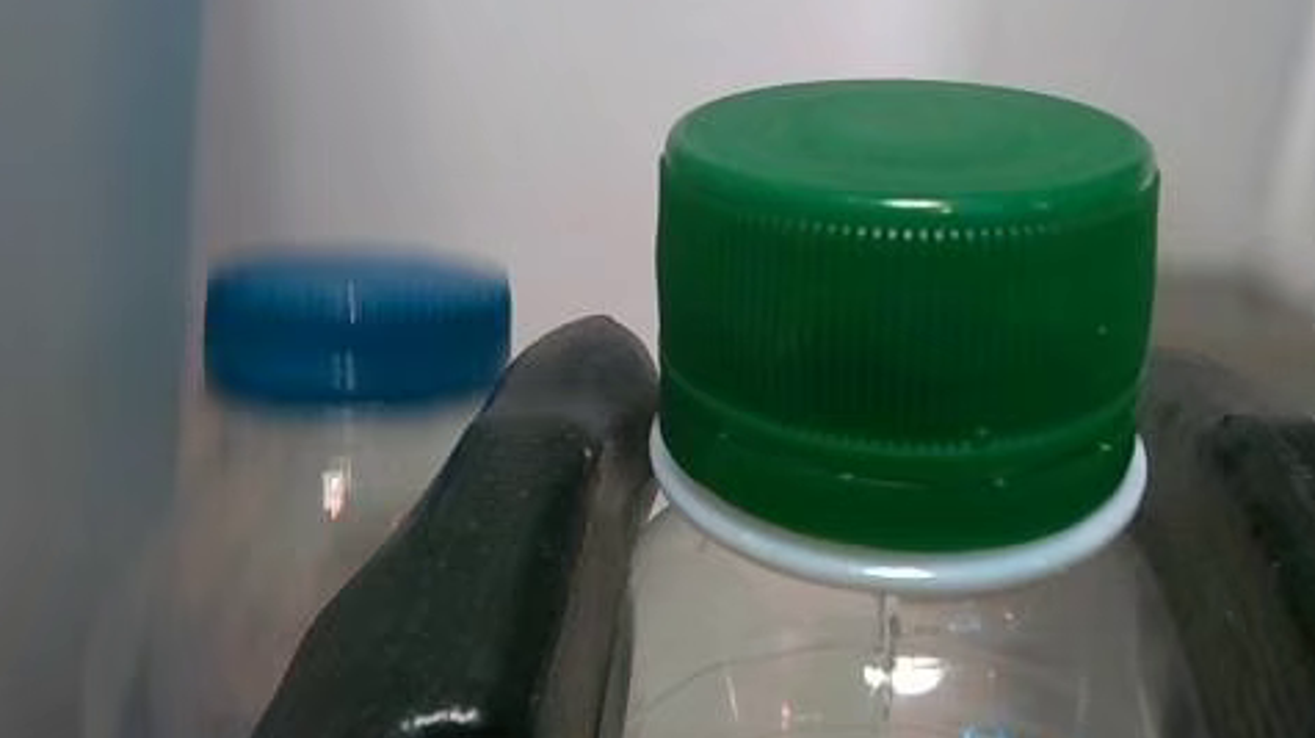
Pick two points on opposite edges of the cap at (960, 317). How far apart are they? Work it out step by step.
Actual size ≈ 3.0 cm
Endpoints: (658, 306), (1149, 325)
Size in pixels = √((1149 - 658)² + (325 - 306)²) = 491 px
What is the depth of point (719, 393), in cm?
6.7
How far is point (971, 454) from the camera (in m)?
0.064
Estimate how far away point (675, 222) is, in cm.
6.9
